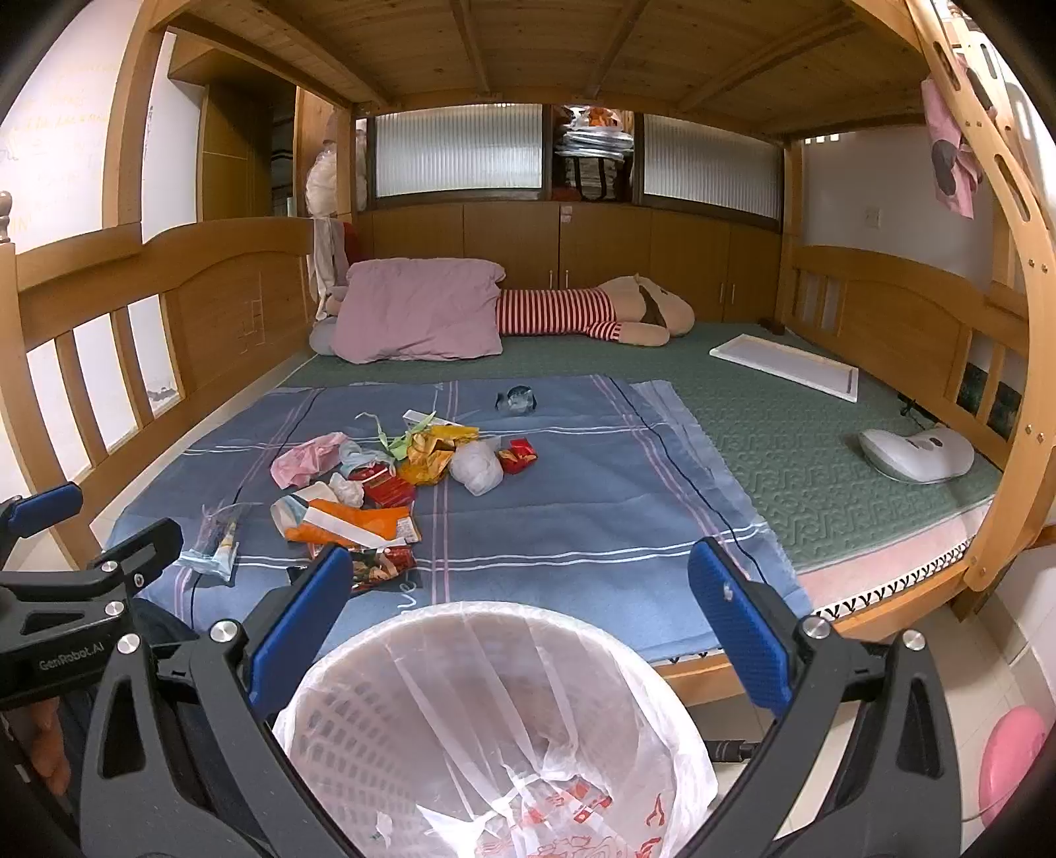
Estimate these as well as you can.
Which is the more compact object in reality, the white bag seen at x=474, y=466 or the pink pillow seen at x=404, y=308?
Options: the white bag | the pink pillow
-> the white bag
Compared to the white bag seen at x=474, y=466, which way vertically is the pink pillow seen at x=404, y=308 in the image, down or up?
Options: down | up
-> up
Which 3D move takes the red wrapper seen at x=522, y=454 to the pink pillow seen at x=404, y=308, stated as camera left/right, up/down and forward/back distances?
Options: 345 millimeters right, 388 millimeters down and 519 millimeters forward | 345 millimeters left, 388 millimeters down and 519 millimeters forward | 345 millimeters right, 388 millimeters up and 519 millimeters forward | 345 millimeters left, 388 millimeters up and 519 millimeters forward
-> 345 millimeters left, 388 millimeters up and 519 millimeters forward
